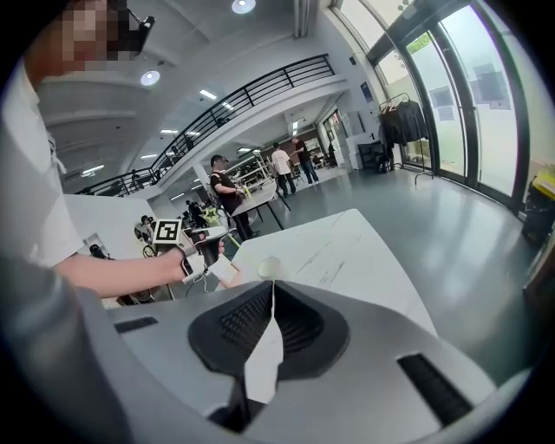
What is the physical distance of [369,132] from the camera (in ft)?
8.584

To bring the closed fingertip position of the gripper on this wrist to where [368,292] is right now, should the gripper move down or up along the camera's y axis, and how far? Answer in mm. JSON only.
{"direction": "down", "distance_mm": 139}

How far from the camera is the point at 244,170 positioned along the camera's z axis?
13.532 feet

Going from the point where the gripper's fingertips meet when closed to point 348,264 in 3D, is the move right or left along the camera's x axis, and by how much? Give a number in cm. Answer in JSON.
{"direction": "right", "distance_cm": 23.8}

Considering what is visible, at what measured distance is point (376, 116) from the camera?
205.4cm

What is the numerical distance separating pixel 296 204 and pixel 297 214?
603 millimetres

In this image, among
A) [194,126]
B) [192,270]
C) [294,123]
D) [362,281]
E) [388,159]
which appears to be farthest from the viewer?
[294,123]

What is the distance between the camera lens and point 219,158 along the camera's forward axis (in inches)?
81.38

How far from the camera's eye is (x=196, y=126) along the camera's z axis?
3578mm

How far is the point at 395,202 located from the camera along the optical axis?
5.123 ft

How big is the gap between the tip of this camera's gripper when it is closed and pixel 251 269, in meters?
0.516

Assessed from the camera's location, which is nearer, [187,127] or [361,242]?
[361,242]

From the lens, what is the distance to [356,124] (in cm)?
285.2

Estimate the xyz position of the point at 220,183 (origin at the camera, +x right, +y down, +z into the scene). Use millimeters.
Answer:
(-857, -543, 1911)

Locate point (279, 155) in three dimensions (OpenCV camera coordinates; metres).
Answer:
(0.102, -1.705, 3.357)

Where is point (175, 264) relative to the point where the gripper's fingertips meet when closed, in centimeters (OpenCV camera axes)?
(-22.9, 5.5, 14.9)

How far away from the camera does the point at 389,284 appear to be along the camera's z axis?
252mm

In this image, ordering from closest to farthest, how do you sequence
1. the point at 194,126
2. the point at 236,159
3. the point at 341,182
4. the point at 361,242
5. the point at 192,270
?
the point at 192,270, the point at 361,242, the point at 341,182, the point at 194,126, the point at 236,159

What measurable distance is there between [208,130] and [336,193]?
444.3 centimetres

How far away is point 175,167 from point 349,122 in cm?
580.2

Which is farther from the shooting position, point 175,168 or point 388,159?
point 175,168

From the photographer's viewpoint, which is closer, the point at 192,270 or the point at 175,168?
the point at 192,270

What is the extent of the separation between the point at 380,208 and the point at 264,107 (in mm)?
3591

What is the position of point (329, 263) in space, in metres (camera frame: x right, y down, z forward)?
(0.185, 0.154, 0.417)

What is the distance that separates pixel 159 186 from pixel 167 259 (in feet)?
20.151

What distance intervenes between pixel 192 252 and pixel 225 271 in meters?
0.302

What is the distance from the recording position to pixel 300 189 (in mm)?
4150
